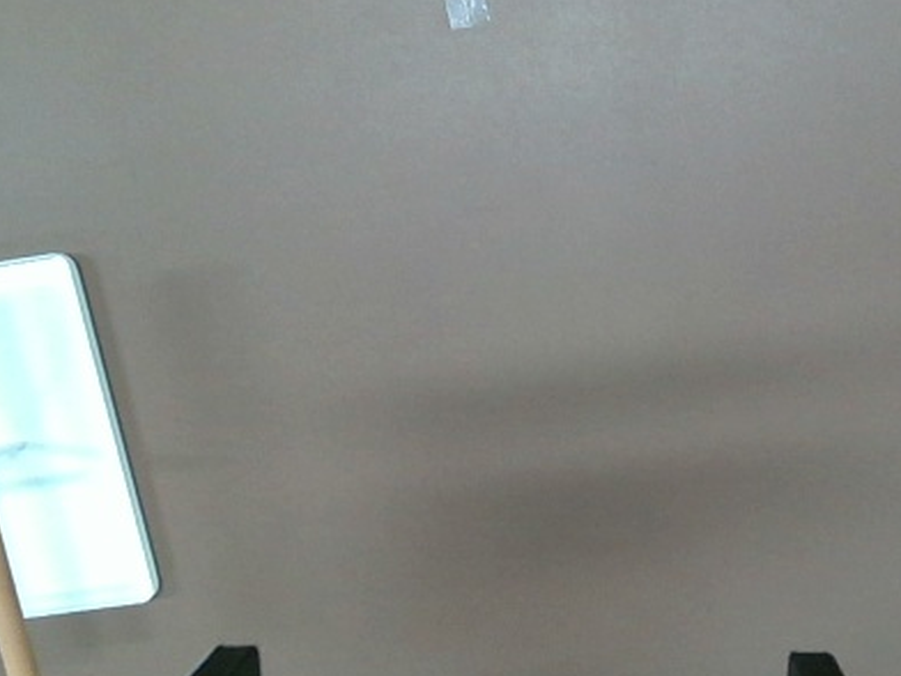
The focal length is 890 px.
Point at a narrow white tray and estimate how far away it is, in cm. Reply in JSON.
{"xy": [12, 316], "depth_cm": 57.8}
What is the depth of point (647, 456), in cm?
58.0
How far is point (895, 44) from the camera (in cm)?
53.0
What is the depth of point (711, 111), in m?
0.540
